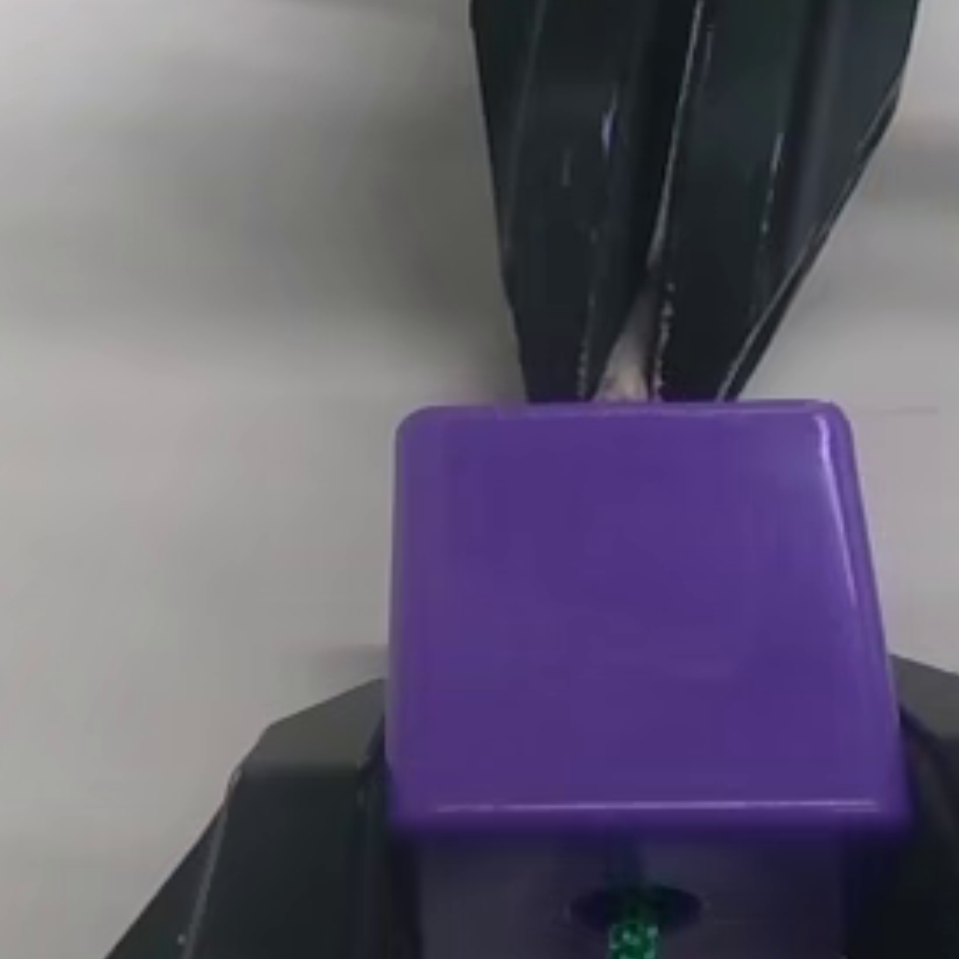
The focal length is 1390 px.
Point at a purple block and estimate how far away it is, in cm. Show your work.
Pixel: (638, 624)
Edges: (389, 704), (889, 695)
Span in the image = sqrt((889 - 389)**2 + (704 - 695)**2) = 500 px
Actual span ~ 2.8 cm
Depth = focal length * actual span / span in the image = 1390 * 2.8 / 500 = 7.8 cm
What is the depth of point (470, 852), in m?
0.076
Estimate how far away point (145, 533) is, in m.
0.119
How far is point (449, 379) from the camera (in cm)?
12.8
